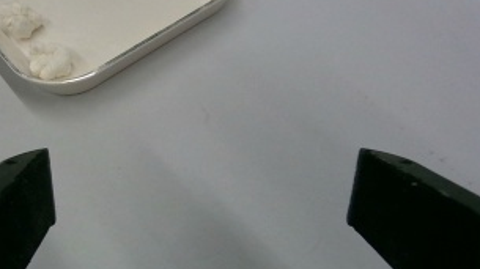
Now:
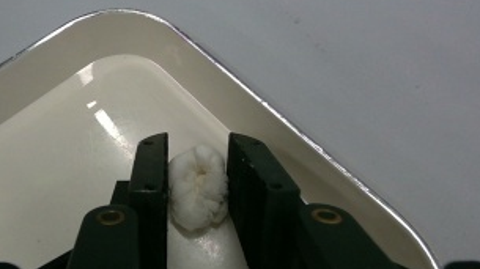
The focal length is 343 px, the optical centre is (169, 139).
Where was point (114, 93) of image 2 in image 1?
out of view
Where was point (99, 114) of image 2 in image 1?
out of view
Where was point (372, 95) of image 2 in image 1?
out of view
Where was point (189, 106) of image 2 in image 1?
out of view
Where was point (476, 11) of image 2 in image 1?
out of view
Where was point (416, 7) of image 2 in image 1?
out of view
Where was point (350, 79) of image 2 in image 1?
out of view
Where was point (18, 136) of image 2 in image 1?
out of view
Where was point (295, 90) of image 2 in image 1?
out of view
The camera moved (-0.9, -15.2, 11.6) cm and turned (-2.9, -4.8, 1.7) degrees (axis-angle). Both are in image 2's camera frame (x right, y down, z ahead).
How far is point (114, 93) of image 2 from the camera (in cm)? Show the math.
Same point in image 1: out of view, so can't triangulate
Depth by eye ≈ 13.5 cm
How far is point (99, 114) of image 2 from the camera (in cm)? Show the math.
Same point in image 1: out of view, so can't triangulate
Depth by eye ≈ 13.1 cm
